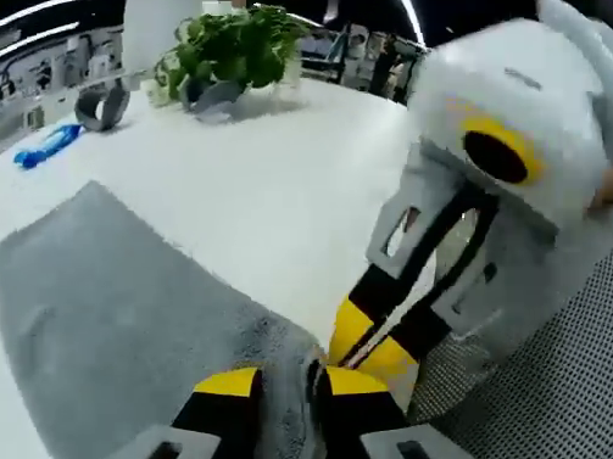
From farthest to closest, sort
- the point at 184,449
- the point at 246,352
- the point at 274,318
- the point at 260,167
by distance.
1. the point at 260,167
2. the point at 274,318
3. the point at 246,352
4. the point at 184,449

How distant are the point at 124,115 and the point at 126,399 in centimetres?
72.3

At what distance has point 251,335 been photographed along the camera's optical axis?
0.143 m

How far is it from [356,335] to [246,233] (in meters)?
0.148

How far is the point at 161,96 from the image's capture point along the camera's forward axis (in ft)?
1.803

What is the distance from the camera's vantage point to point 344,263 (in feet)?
0.746

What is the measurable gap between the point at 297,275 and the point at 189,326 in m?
0.096

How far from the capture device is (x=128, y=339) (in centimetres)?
12.2

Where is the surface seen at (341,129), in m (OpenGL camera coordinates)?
(0.084, 0.237, -0.576)

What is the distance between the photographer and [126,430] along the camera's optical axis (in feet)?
0.261

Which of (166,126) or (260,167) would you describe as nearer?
(260,167)

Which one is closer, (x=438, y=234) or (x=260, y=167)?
(x=438, y=234)

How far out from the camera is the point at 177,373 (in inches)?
4.54

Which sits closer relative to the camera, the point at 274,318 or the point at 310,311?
the point at 274,318

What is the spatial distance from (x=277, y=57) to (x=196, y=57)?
0.201 m

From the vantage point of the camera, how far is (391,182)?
38.8cm

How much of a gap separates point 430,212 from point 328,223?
164 millimetres

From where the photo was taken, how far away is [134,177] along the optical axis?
11.30 inches

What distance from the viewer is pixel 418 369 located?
155 millimetres

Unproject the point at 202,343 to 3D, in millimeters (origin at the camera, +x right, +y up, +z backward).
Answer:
(-62, -67, -133)

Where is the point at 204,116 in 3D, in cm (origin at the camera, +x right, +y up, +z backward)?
(-21.8, 24.9, -49.0)

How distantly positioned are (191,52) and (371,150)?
478mm

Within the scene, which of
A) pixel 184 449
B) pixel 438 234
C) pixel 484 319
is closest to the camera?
pixel 184 449
